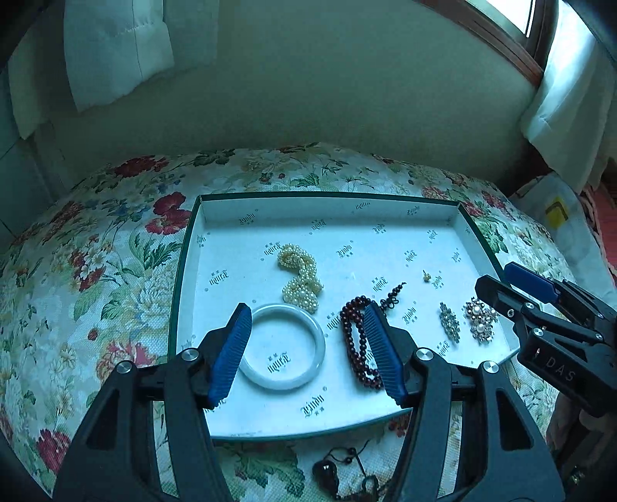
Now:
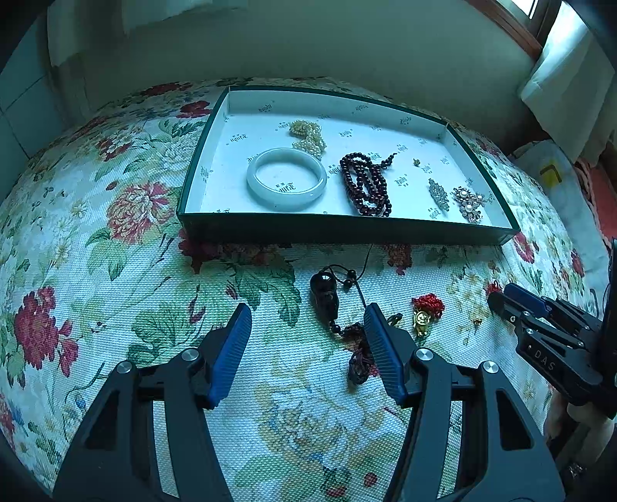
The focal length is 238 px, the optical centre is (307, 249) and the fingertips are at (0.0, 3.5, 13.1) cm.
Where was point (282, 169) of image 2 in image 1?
[274, 332]
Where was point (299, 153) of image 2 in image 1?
[291, 310]
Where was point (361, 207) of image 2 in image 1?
[364, 380]
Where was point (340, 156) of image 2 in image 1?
[340, 302]
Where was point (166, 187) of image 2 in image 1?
[149, 354]
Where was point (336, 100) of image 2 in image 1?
[331, 201]
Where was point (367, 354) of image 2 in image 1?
out of view
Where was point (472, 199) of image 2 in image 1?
[485, 316]
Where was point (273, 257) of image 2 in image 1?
[275, 445]
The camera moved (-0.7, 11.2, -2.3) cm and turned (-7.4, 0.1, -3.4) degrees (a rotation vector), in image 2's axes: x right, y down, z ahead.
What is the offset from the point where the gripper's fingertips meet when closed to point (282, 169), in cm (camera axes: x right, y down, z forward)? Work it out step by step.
Same point in image 1: (274, 332)
Lens distortion: small
Corrected for the turn = (274, 332) rotated by (7.4, -0.1, 3.4) degrees = (271, 297)
Shift in y = 297 - 169 = 128 px
Pixels from centre = 297 - 249 = 48 px
Depth = (focal length · move down - pixels from centre · move ahead) / shift = (238 · 11.2 - 48 · (-2.3)) / 128 = (2665.6 - (-110.4)) / 128 = 2776 / 128 = 21.7 cm
Right of the camera ≈ -2.4 cm
Down from the camera ≈ -7.6 cm
Offset = (right, down, depth) - fingertips = (-2.4, -7.6, 21.7) - (0.0, 3.5, 13.1) = (-2.4, -11.1, 8.6) cm
If I closed now, would that point be between the fingertips? no
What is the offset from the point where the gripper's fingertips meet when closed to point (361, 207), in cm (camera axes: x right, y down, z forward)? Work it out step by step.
Same point in image 1: (364, 380)
Lens distortion: too large to triangulate
Estimated depth ≈ 18.7 cm
Right of the camera = (x - centre x) · depth / focal length = (361 - 307) · 18.7 / 238 = 4.2 cm
Down from the camera = (y - centre y) · depth / focal length = (207 - 249) · 18.7 / 238 = -3.3 cm
Offset = (right, down, depth) - fingertips = (4.2, -3.3, 18.7) - (0.0, 3.5, 13.1) = (4.2, -6.8, 5.6) cm
If I closed now, would that point be between the fingertips? no
